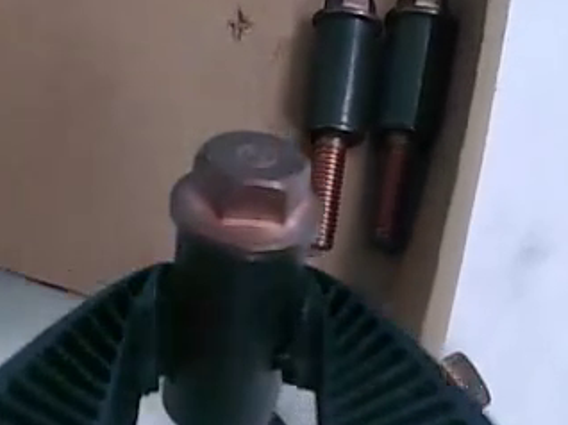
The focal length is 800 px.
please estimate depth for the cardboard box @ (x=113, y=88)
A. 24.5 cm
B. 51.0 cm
A. 24.5 cm
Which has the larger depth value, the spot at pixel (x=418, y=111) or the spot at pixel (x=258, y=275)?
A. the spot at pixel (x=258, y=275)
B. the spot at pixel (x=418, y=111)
B. the spot at pixel (x=418, y=111)
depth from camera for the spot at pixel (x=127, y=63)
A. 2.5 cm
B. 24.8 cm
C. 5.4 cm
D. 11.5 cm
B. 24.8 cm
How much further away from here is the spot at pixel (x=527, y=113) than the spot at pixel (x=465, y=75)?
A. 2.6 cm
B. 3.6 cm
B. 3.6 cm
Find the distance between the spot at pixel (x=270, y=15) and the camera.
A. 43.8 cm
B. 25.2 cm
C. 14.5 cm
B. 25.2 cm
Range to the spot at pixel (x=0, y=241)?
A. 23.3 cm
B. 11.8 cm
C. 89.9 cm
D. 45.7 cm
A. 23.3 cm
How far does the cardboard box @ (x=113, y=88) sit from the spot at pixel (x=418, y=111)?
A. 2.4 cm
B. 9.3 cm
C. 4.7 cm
B. 9.3 cm
